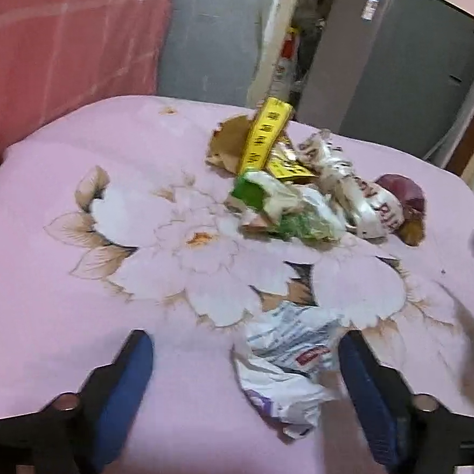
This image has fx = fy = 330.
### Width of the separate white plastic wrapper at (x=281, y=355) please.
The separate white plastic wrapper at (x=281, y=355): about 33 millimetres.

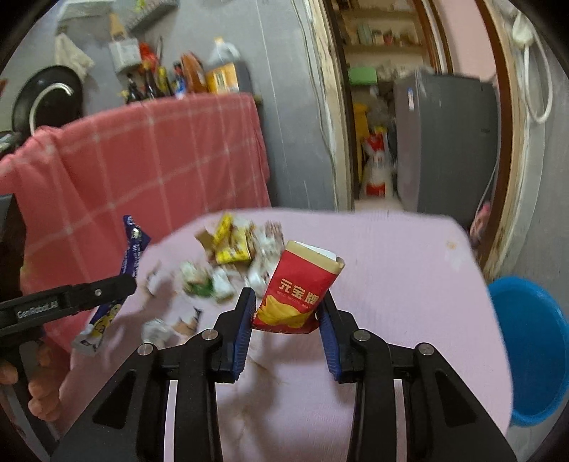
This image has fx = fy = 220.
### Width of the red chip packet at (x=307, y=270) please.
The red chip packet at (x=307, y=270): about 23 millimetres.

